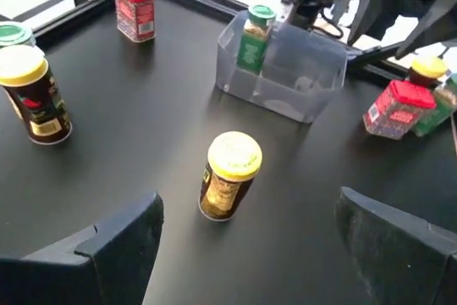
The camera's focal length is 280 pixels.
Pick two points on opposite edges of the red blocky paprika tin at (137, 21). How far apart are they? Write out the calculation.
True size ≈ 7.8 cm
Opposite edges: (117, 21), (154, 21)
Size in the image = 154 − 117 = 37 px
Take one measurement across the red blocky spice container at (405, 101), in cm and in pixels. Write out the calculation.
True size ≈ 8.6 cm
Opposite edges: (382, 92), (411, 125)
Size in the image = √((411 − 382)² + (125 − 92)²) = 44 px
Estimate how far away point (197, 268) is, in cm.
32.5
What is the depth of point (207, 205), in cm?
33.4
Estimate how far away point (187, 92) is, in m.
0.523
